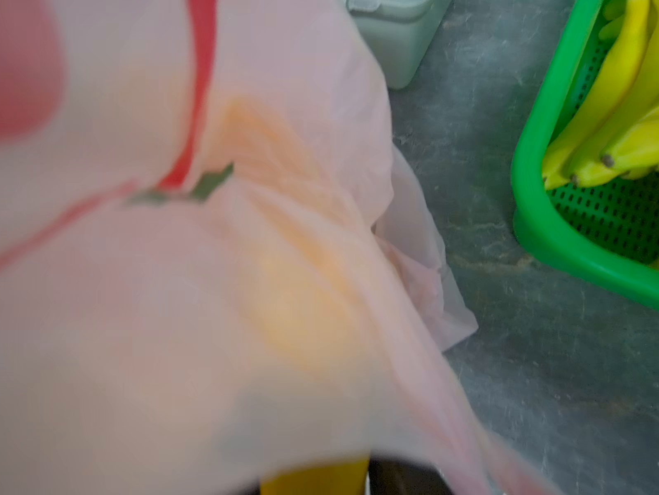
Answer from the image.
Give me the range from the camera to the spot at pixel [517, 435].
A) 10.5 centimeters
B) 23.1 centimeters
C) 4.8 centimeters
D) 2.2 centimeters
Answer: B
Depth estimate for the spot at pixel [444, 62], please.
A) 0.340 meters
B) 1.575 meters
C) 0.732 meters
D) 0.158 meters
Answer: A
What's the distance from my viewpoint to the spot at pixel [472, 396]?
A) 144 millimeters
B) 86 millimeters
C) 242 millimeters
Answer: C
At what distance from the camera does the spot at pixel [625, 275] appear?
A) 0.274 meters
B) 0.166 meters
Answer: B
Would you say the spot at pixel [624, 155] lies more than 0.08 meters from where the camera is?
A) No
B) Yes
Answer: B
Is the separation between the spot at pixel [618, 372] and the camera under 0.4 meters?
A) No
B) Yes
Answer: B
